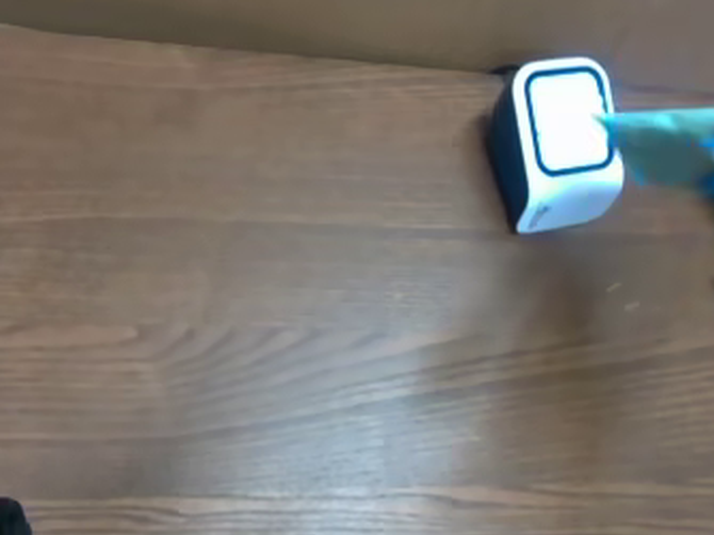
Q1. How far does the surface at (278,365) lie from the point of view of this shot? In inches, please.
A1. Roughly 20.7in.

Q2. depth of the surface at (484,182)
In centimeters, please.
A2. Roughly 61.5cm.

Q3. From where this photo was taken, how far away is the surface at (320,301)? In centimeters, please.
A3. Roughly 55.0cm.

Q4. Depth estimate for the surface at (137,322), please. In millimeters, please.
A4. Roughly 521mm.

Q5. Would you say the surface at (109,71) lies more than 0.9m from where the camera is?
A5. No.

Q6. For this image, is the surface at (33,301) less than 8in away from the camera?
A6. No.

